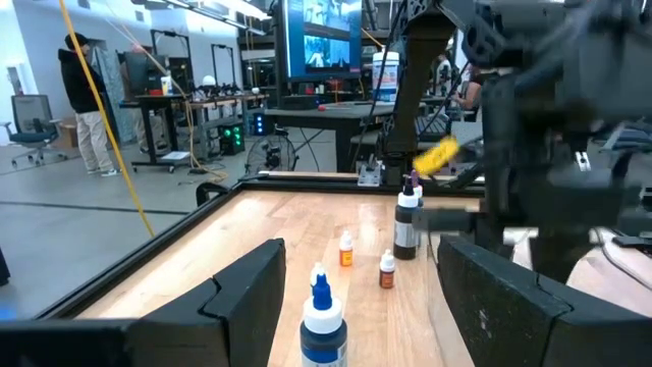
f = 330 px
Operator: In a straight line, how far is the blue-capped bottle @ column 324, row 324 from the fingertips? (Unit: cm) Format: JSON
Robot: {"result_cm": 14.0}
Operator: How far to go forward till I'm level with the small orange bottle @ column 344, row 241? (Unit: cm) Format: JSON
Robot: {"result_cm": 31.7}
